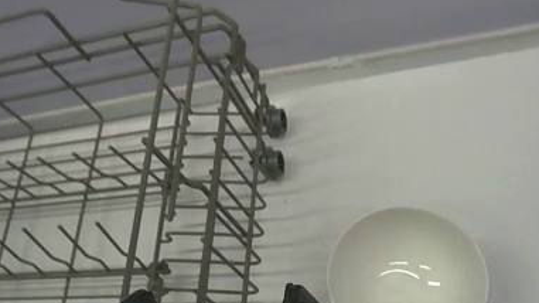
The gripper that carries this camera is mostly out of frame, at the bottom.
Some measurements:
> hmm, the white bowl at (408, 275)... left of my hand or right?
Right
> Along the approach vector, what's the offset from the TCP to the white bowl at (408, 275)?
~18.4 cm
